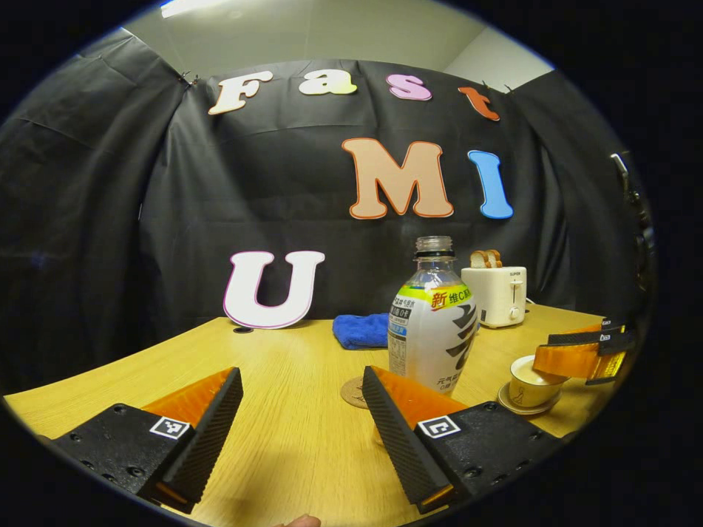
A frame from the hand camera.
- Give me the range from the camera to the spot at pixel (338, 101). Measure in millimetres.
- Somewhere near 719 millimetres.
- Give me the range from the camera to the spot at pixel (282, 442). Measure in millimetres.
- Somewhere near 149 millimetres.
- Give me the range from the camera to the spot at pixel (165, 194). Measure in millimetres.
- Somewhere near 586 millimetres.
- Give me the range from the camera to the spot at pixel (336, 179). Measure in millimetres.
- Somewhere near 712 millimetres.
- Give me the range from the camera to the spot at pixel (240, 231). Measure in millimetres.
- Somewhere near 683 millimetres.
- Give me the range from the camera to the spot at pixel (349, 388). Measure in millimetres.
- Somewhere near 266 millimetres.
